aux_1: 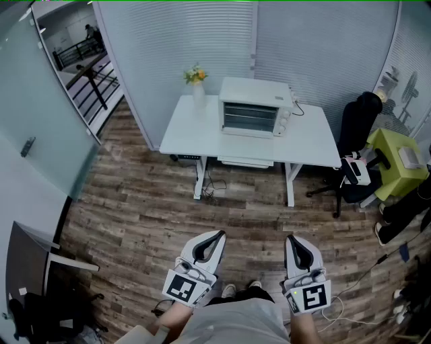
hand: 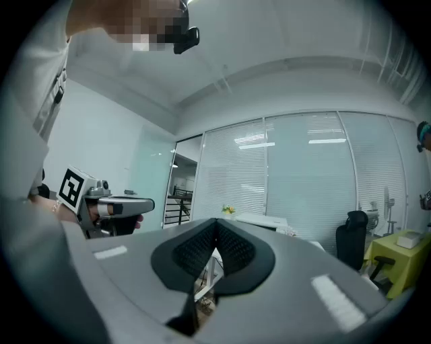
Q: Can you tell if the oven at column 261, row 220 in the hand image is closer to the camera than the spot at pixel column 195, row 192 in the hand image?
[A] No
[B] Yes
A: [B] Yes
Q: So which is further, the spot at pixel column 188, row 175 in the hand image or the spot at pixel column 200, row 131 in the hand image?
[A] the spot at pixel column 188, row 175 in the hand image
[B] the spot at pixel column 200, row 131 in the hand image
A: [A] the spot at pixel column 188, row 175 in the hand image
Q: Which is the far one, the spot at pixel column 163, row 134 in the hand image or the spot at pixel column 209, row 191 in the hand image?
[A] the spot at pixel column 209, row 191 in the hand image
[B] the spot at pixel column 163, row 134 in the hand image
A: [B] the spot at pixel column 163, row 134 in the hand image
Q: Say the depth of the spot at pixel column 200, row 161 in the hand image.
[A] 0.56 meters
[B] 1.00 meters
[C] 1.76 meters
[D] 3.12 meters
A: [C] 1.76 meters
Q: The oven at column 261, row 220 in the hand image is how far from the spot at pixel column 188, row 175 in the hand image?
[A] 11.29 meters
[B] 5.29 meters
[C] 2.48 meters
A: [C] 2.48 meters
